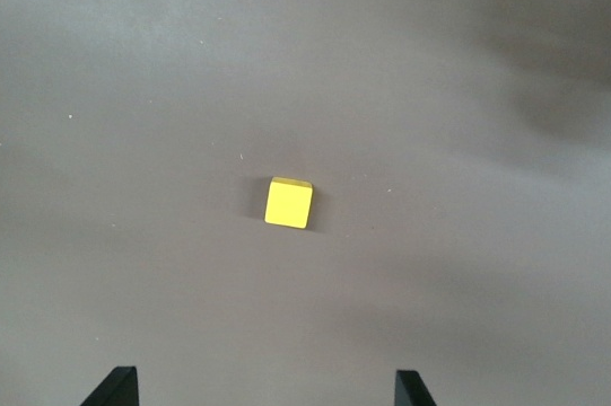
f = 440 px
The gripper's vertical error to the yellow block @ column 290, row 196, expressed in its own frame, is 5 centimeters up.
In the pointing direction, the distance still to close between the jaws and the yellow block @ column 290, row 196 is 36 centimeters.
